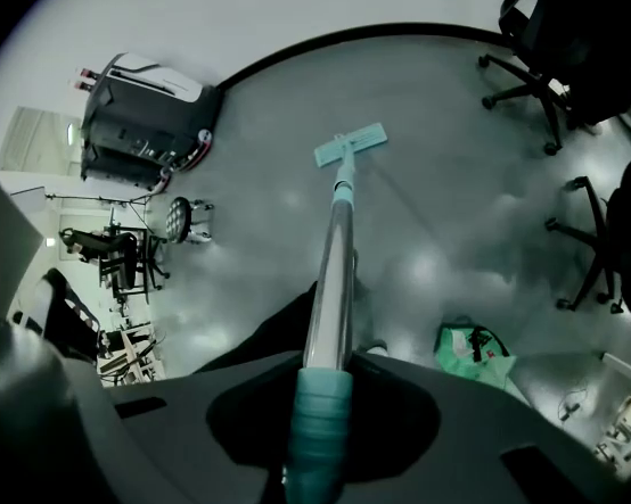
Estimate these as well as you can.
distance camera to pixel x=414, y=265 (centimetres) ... 66.3
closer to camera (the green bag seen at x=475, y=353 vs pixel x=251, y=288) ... green bag seen at x=475, y=353
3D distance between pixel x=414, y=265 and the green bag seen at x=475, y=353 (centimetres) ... 41.0
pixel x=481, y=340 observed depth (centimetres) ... 43.4
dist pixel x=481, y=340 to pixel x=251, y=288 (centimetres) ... 119.2
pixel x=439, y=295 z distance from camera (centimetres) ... 61.2
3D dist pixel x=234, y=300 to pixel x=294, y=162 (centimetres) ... 96.2
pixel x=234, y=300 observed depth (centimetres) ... 110.2
